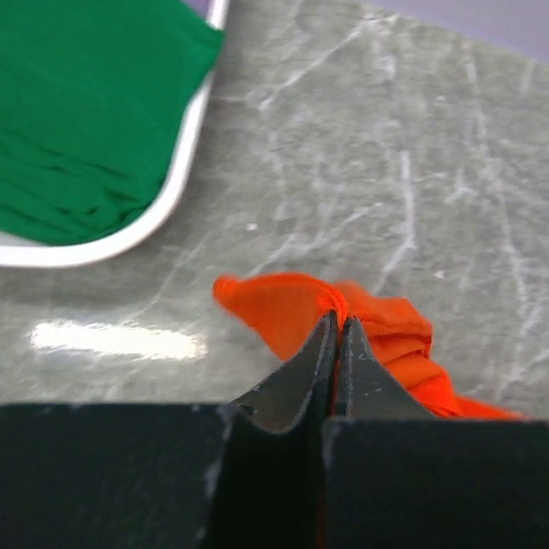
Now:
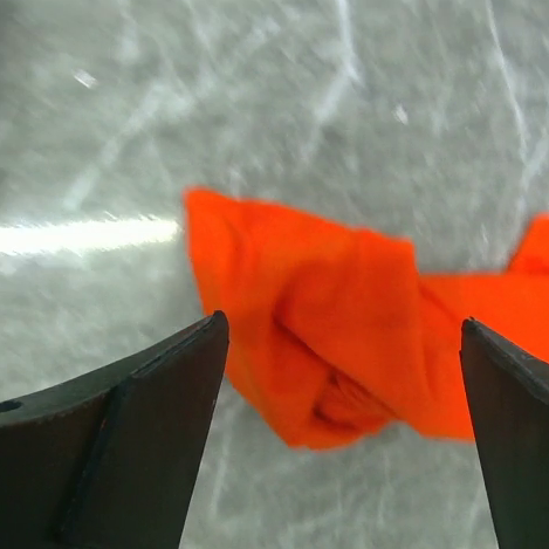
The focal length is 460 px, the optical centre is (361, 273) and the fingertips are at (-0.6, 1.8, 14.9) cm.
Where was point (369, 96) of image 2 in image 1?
[420, 261]
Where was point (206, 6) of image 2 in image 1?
[329, 195]
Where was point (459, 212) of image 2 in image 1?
[474, 347]
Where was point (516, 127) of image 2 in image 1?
[519, 294]
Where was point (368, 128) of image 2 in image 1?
[416, 281]
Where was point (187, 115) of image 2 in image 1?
[305, 256]
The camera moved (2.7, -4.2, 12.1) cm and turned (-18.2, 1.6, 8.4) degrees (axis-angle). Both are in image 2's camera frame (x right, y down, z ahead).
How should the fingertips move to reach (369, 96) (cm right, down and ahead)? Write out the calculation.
Match in image 1: (420, 261)
Lens distortion: small
Corrected for the turn = (420, 261) rotated by (18.2, -1.6, -8.4) degrees = (397, 101)
Shift in x = 397 - 369 = 28 px
Pixels from centre = 397 - 361 = 36 px
Depth = (focal length · move right - pixels from centre · move ahead) / shift = (460 · 2.7 - 36 · 12.1) / 28 = (1242 - 435.6) / 28 = 806.4 / 28 = 28.8 cm
Right of the camera = (x - centre x) · depth / focal length = (369 - 361) · 28.8 / 460 = 0.5 cm
Down from the camera = (y - centre y) · depth / focal length = (96 - 273) · 28.8 / 460 = -11.1 cm
Offset = (right, down, depth) - fingertips = (0.5, -11.1, 28.8) - (-0.6, 1.8, 14.9) = (1.1, -12.9, 13.9) cm
If I closed now, would that point be between the fingertips? no
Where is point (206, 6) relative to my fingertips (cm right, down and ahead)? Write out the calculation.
Match in image 1: (329, 195)
Lens distortion: small
Corrected for the turn = (329, 195) rotated by (18.2, -1.6, -8.4) degrees = (288, 38)
Shift in x = 288 - 206 = 82 px
Pixels from centre = 288 - 361 = -73 px
Depth = (focal length · move right - pixels from centre · move ahead) / shift = (460 · 2.7 - (-73) · 12.1) / 82 = (1242 - (-883.3)) / 82 = 2125.3 / 82 = 25.9 cm
Right of the camera ≈ -8.8 cm
Down from the camera ≈ -15.2 cm
Offset = (right, down, depth) - fingertips = (-8.8, -15.2, 25.9) - (-0.6, 1.8, 14.9) = (-8.2, -17.0, 11.0) cm
If I closed now, would that point be between the fingertips? no
